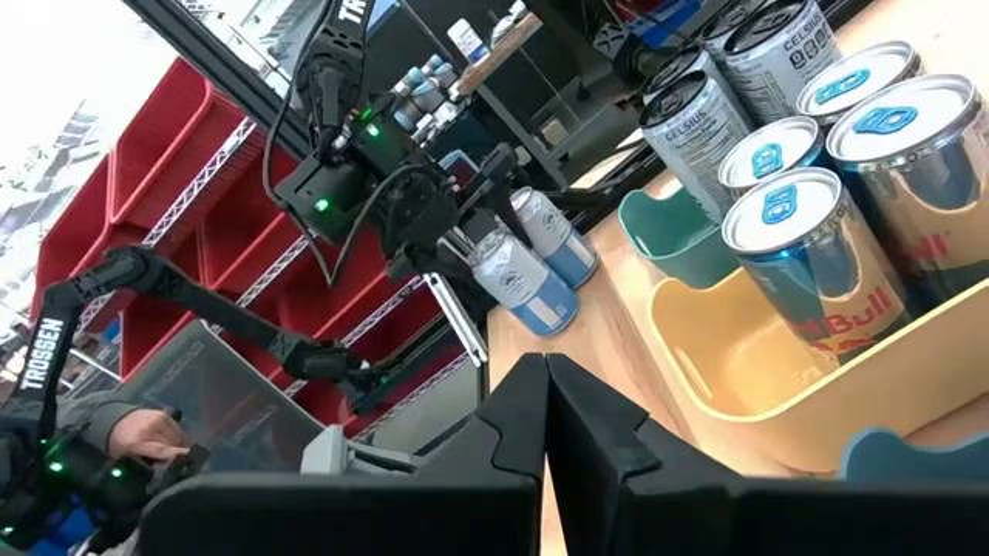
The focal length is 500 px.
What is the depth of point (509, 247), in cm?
51.2
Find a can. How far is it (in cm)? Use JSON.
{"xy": [518, 278], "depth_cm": 51.3}
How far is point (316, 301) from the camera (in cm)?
181.4
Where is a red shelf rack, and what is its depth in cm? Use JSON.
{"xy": [203, 232], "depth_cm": 174.3}
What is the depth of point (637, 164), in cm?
65.8
